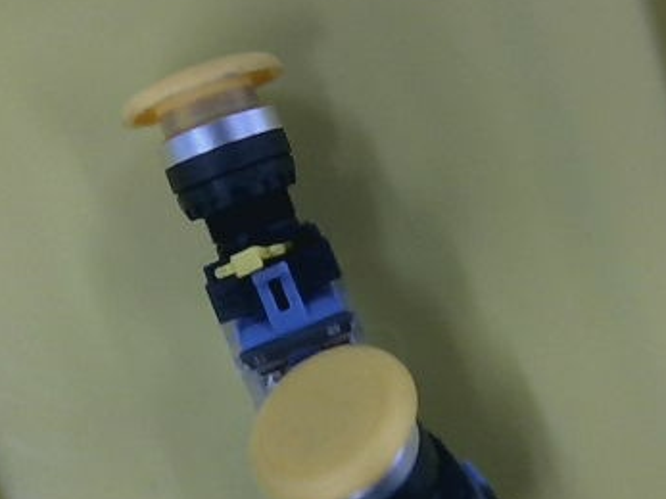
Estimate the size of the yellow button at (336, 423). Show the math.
Actual size ≈ 3.7 cm
Opposite edges: (274, 498), (392, 357)
Apparent size = √((392 - 274)² + (498 - 357)²) = 184 px
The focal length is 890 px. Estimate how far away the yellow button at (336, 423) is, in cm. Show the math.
Distance = focal length · actual size / apparent size = 890 · 3.7 / 184 = 17.9 cm
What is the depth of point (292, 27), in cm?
22.7
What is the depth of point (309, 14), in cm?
22.7
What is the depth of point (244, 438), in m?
0.234
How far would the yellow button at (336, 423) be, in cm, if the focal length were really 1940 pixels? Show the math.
Distance = focal length · actual size / apparent size = 1940 · 3.7 / 184 = 39.0 cm
